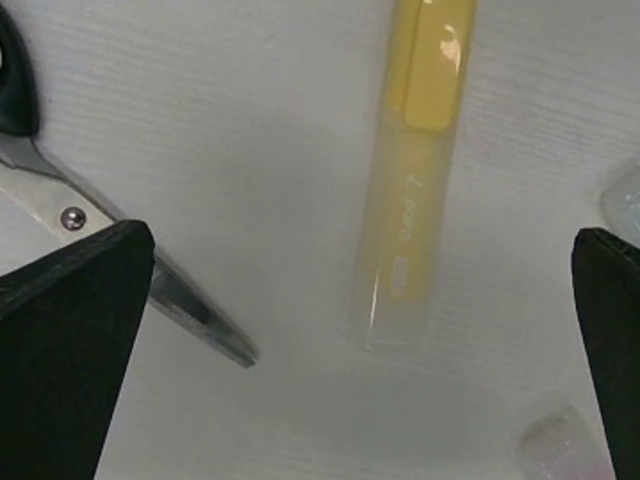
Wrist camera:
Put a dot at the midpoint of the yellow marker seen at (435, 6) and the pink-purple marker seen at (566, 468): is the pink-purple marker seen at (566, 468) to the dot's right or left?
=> right
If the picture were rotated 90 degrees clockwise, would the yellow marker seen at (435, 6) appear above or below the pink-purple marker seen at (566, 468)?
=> above
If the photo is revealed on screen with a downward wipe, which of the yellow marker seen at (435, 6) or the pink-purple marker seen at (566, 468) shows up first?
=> the yellow marker
